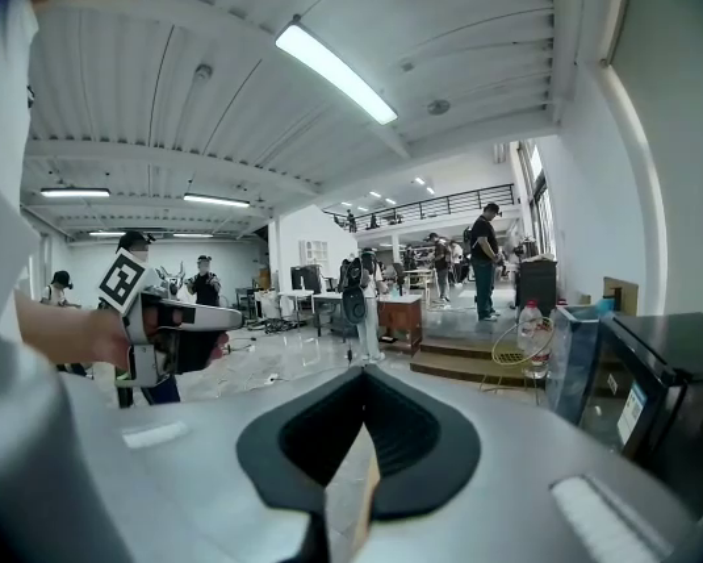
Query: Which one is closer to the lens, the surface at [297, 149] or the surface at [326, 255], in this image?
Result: The surface at [297, 149], I think.
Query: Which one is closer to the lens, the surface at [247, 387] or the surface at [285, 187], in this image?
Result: The surface at [247, 387], I think.
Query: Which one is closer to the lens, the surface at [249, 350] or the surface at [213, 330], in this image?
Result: The surface at [213, 330], I think.
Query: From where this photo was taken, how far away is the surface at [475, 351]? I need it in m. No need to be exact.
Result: The depth is 2.0 m.
